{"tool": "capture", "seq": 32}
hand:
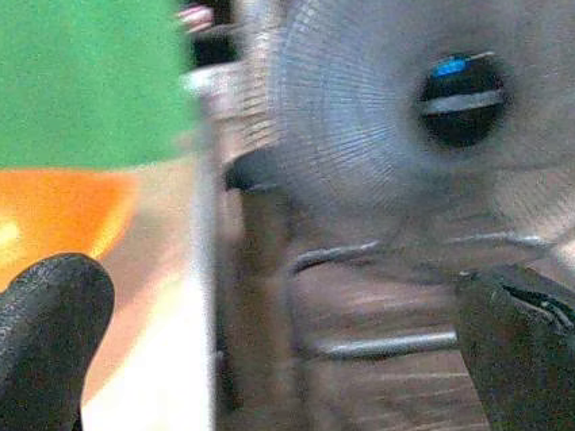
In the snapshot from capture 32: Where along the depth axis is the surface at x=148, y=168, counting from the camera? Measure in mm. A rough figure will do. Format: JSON {"estimate_mm": 524}
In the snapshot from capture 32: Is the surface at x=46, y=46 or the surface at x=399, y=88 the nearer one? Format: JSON {"estimate": "surface at x=46, y=46"}
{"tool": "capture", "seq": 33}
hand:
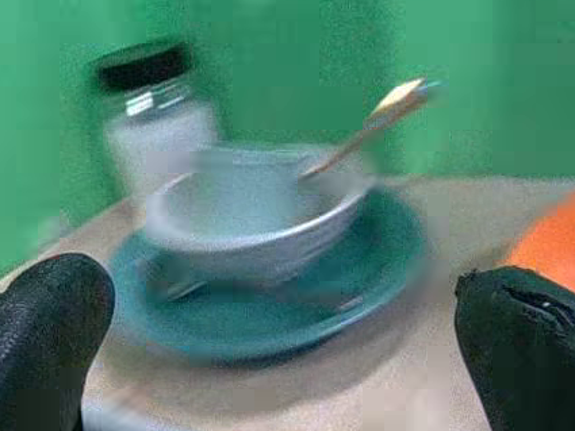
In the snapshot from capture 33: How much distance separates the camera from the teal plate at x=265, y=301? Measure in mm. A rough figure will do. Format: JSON {"estimate_mm": 352}
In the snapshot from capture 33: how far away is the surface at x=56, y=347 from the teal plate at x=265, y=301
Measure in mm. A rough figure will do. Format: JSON {"estimate_mm": 282}
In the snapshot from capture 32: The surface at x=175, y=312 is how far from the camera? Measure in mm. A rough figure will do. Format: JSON {"estimate_mm": 334}
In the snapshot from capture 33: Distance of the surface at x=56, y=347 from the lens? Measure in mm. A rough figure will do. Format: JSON {"estimate_mm": 73}
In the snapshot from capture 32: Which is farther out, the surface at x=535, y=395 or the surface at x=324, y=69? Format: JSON {"estimate": "surface at x=324, y=69"}
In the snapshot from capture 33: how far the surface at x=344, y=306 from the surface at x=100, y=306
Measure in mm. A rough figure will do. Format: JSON {"estimate_mm": 240}
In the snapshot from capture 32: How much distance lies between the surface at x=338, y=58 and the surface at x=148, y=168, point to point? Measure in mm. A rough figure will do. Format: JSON {"estimate_mm": 220}
